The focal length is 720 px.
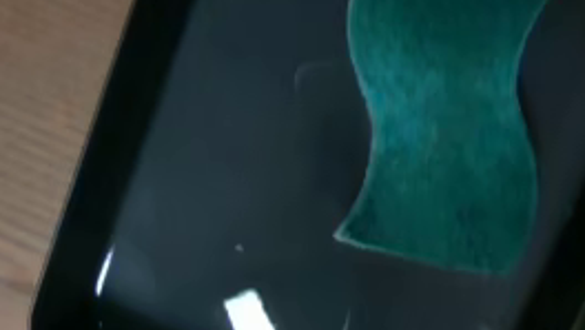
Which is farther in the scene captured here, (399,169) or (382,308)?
(382,308)

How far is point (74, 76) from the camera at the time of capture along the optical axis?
0.988 feet

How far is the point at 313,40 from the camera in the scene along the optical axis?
0.938ft

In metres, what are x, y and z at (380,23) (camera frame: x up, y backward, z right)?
(0.050, -0.255, 0.031)

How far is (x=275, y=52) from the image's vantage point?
28.8cm

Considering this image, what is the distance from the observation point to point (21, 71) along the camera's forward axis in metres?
0.304

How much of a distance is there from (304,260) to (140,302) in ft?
0.238

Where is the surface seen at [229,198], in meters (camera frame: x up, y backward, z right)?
(-0.014, -0.300, -0.025)

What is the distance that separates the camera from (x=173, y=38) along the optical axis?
291 millimetres

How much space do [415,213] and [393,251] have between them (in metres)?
0.017

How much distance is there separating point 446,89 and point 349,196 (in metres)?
0.064

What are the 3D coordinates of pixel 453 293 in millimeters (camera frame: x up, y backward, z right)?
(-54, -293, 67)

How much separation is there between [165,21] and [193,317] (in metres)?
0.122

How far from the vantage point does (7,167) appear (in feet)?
1.018

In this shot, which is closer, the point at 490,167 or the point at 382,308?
the point at 490,167

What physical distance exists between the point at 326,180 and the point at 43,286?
0.115 metres

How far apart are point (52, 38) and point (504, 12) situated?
0.176 meters

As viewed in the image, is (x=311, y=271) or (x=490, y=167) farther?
(x=311, y=271)

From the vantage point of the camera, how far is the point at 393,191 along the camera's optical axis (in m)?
0.262

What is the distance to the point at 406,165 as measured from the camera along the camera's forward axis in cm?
26.0

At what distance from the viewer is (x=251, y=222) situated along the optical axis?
0.985 ft
